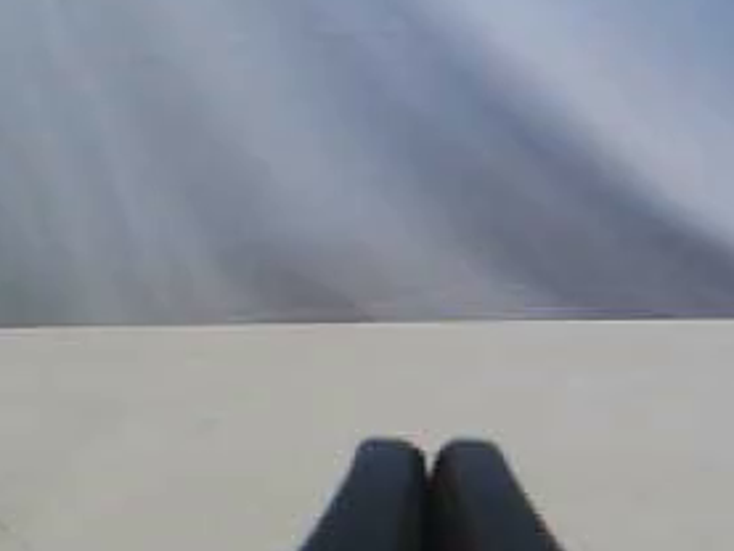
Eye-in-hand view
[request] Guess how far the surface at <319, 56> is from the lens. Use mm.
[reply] 1156 mm.
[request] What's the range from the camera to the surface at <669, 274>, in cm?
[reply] 116.4 cm.
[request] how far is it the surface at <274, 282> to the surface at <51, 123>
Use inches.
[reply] 10.1 in.
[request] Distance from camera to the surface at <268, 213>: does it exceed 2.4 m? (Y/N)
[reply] N.
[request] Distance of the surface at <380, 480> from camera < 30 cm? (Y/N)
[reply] Y.
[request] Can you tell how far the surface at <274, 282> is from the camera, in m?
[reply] 1.256 m.
